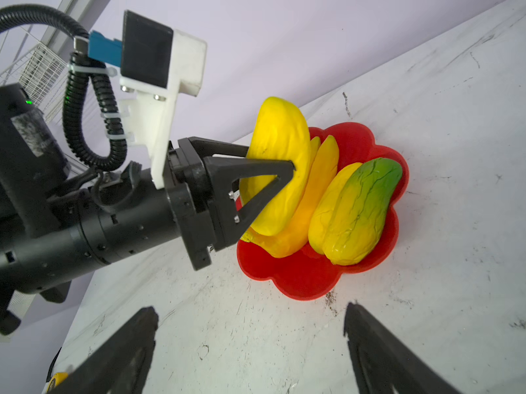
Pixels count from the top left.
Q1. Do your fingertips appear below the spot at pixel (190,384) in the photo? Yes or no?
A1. No.

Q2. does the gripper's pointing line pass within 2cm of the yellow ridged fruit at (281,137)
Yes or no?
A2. no

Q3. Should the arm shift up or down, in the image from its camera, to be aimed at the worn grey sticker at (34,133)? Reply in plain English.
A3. Up, in the image.

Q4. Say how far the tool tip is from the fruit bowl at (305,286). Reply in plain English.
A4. 18.8cm from the fingertips.

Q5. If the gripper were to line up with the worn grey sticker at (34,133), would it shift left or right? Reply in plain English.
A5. Left, as far as I can tell.

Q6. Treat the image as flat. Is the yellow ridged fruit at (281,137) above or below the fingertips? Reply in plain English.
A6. In the image, the yellow ridged fruit at (281,137) is above the fingertips.

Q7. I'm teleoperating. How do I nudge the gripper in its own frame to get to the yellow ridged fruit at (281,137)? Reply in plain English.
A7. Move the gripper 3.0cm right, 4.2cm up and 11.9cm forward.

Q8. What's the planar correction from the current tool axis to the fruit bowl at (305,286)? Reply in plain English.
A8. The alignment correction needed for the fruit bowl at (305,286) in the gripper frame is 7.0cm right and 12.4cm down.

